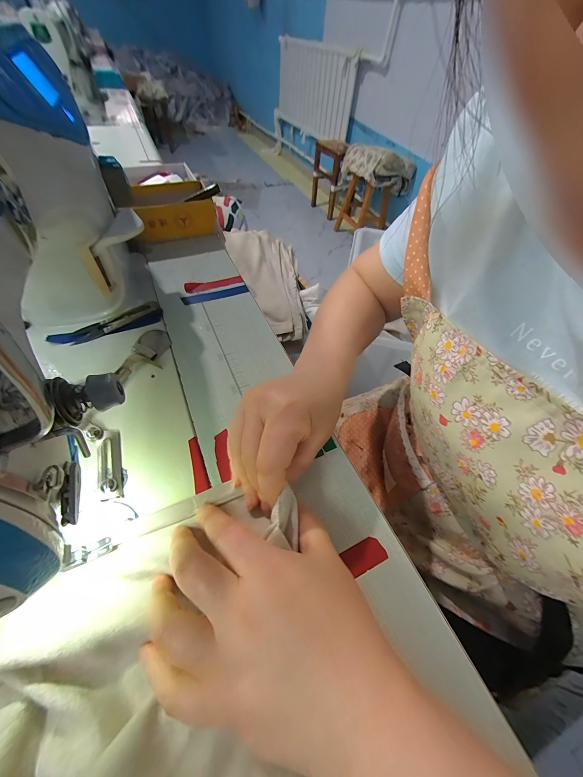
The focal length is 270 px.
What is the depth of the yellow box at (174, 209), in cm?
45.5
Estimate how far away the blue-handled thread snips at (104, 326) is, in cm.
32.3
